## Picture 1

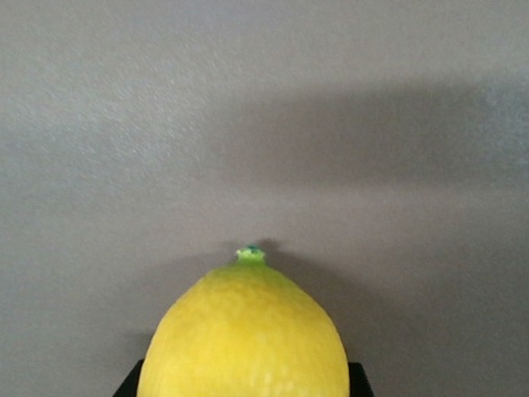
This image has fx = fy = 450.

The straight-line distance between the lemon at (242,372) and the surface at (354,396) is 4.4 centimetres.
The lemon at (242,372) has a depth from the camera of 10.3 centimetres.
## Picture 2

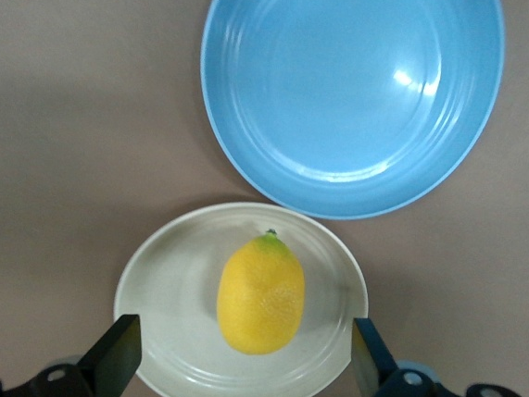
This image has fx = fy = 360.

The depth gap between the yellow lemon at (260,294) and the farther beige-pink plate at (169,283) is 4.9 centimetres.
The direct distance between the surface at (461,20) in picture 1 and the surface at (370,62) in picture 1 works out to 3.0 centimetres.
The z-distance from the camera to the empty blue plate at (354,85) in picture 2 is 25.0 centimetres.
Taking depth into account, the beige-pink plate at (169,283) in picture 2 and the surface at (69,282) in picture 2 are 8.0 centimetres apart.
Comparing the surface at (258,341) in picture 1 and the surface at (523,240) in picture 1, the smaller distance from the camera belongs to the surface at (258,341) in picture 1.
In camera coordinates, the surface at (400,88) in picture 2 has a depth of 25.4 centimetres.
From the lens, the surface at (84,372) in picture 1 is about 16.7 centimetres away.
